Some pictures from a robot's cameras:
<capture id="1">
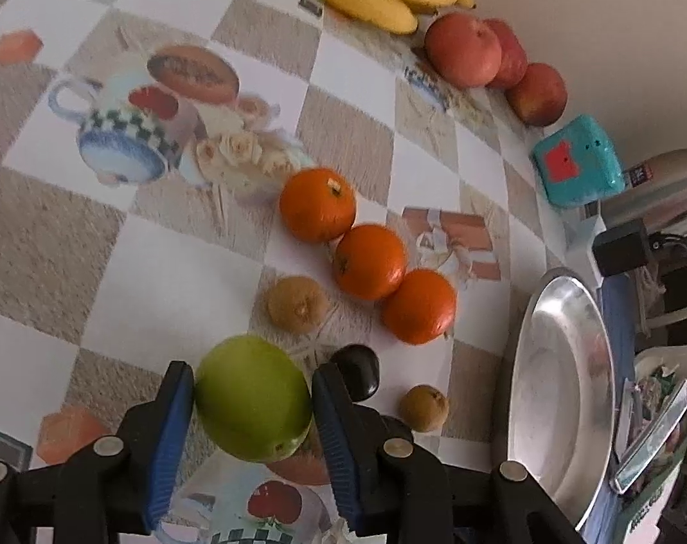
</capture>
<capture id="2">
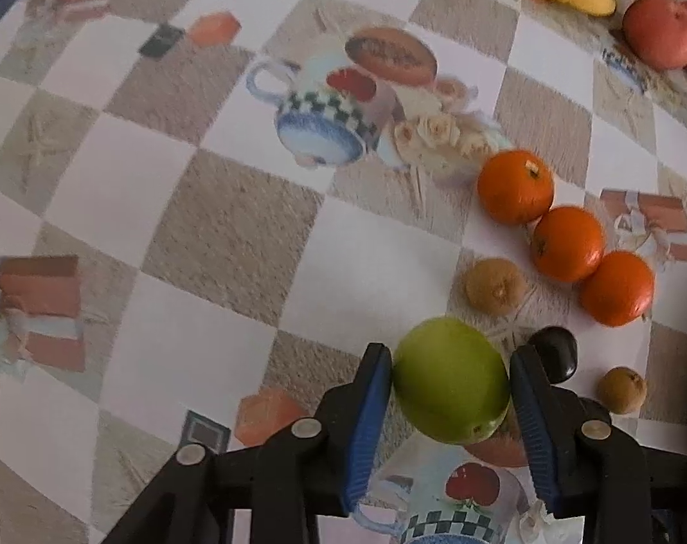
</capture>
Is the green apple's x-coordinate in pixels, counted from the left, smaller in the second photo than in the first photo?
no
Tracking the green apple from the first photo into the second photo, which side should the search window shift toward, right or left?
right
